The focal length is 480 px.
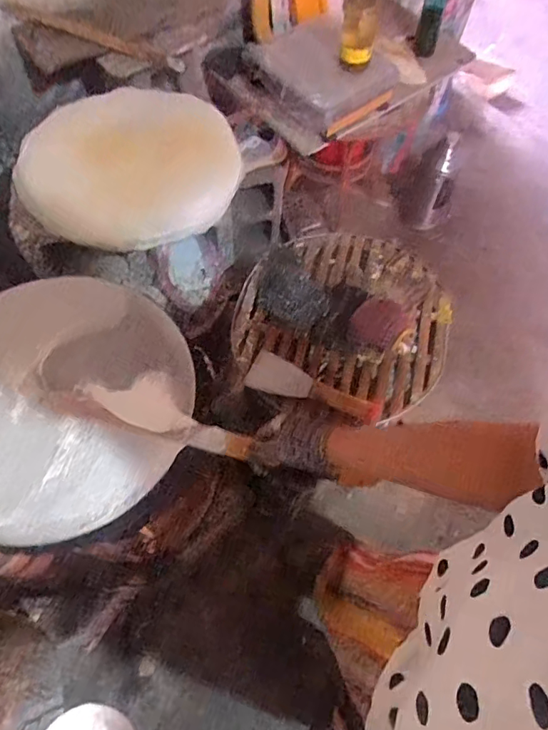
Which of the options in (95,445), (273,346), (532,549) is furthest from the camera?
(273,346)

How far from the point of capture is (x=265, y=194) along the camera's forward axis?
62.17 inches

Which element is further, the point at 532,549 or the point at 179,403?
the point at 179,403

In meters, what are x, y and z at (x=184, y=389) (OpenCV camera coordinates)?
(-0.128, 0.035, 0.699)

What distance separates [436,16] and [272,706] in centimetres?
204.9

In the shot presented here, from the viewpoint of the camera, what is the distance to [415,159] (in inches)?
63.48

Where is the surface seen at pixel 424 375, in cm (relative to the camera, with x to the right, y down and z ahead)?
(26.0, 1.8, 82.8)

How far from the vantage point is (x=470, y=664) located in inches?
10.50

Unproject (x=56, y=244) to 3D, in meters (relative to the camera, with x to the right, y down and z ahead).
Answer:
(-0.394, -0.220, 0.889)

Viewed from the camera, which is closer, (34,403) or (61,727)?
(61,727)

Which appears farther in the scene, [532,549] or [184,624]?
[184,624]

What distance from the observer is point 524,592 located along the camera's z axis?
268mm

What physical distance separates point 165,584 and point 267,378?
33.69 inches

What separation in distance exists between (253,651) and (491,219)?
1.762 meters

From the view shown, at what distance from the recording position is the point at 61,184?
830 millimetres

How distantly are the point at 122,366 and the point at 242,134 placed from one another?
102.8 cm

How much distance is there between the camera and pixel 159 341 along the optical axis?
72.2cm

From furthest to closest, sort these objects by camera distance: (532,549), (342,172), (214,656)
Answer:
(342,172) > (214,656) > (532,549)

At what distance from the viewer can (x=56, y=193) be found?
0.829 meters

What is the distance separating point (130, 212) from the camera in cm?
84.8

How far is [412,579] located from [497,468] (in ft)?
0.615

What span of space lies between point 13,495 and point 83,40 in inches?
37.92

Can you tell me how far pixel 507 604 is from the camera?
272 millimetres
